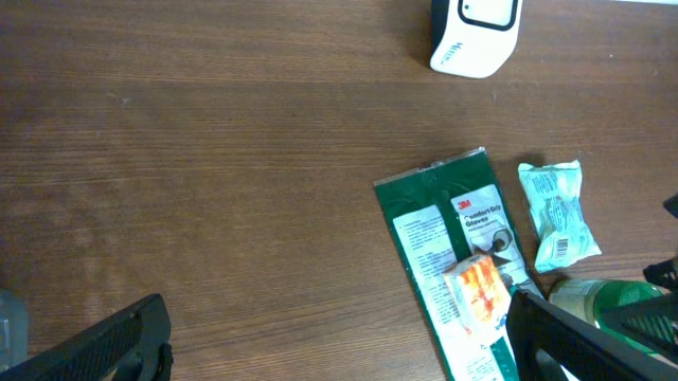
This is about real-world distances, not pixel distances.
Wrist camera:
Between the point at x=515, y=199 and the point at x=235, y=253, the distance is 32.9 cm.
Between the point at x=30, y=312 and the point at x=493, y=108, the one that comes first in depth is the point at x=30, y=312.
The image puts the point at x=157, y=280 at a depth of 31.1 cm.
